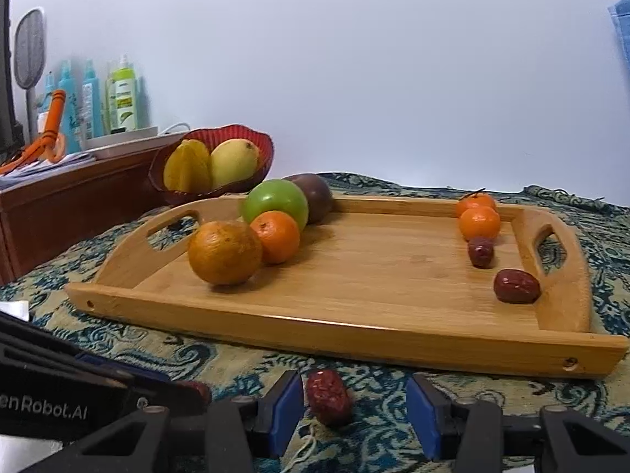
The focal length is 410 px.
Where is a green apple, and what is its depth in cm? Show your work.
Pixel: (283, 195)
Edges: (246, 197), (308, 207)
Size in pixels = √((308 − 246)² + (207 − 197)²) = 63 px
Physical size ≈ 5.5 cm
Distance = focal length × physical size ÷ size in pixels = 410 × 5.5 ÷ 63 = 35.8 cm
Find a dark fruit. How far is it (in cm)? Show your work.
Pixel: (514, 287)
Edges: (517, 269), (517, 303)
Size in pixels = 303 − 269 = 34 px
Physical size ≈ 2.1 cm
Distance = focal length × physical size ÷ size in pixels = 410 × 2.1 ÷ 34 = 25.3 cm
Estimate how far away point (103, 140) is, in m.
0.60
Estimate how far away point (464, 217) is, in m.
0.34
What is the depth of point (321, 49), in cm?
71.0
